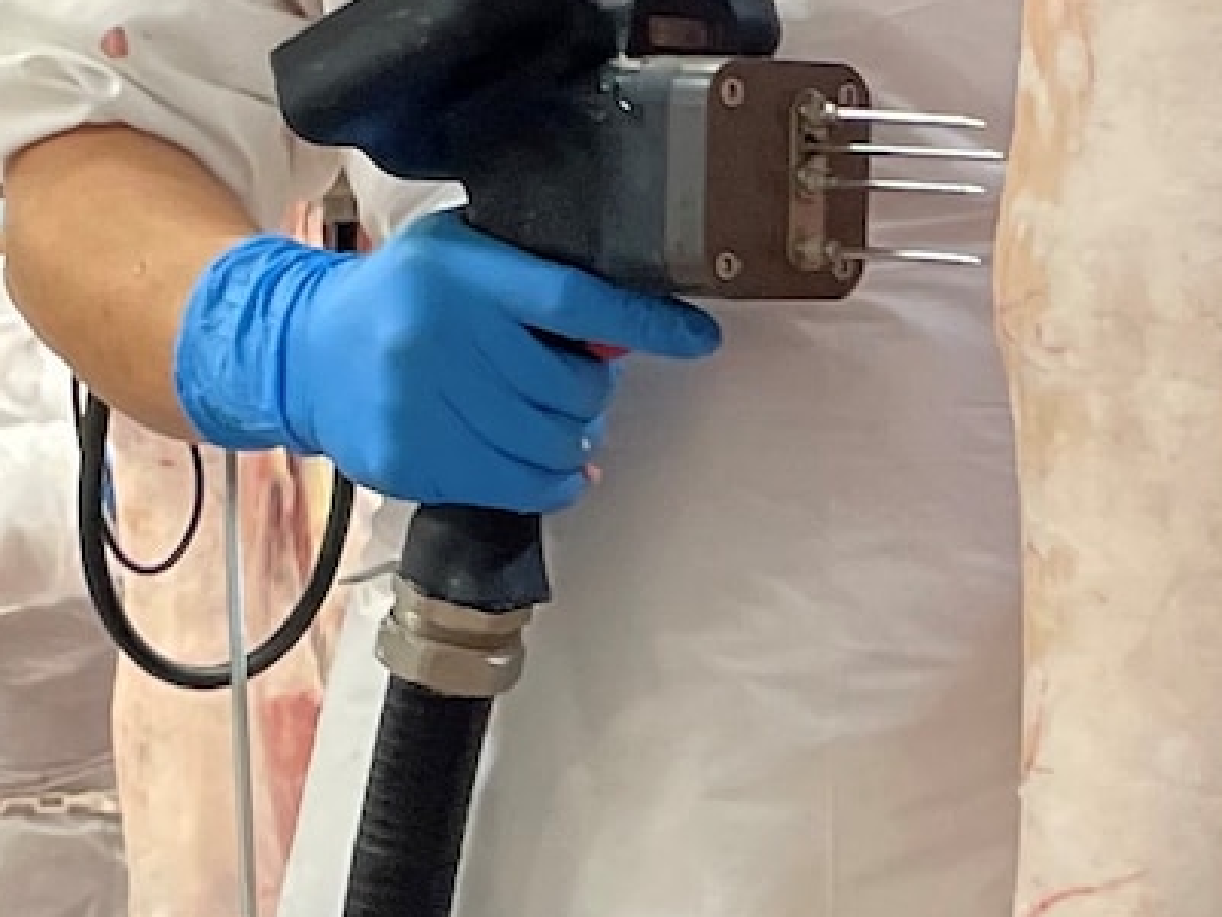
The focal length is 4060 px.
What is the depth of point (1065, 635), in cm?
124.0
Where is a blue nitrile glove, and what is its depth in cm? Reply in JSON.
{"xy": [419, 361], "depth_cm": 145.5}
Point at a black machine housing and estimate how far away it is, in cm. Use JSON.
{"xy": [601, 108], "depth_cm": 141.7}
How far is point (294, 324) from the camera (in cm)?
153.1
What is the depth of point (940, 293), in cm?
147.0
